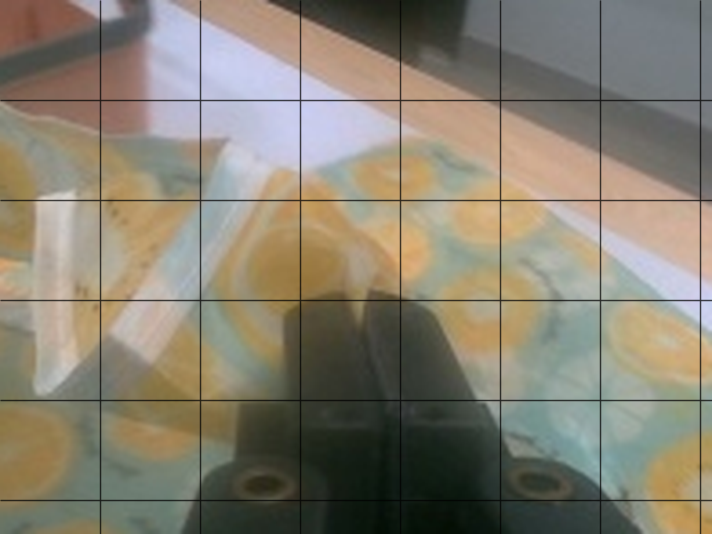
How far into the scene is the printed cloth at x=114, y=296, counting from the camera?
11.9 cm
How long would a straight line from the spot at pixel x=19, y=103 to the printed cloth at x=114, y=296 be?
32.3 cm
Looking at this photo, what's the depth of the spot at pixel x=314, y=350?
9.5 cm
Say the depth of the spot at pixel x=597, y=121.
185.3 cm
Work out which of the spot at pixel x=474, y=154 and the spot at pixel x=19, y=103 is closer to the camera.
the spot at pixel x=19, y=103
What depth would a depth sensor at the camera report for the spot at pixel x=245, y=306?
11.7 cm
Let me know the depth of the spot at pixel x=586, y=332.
34.6 cm
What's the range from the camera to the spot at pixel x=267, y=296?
11.8 cm
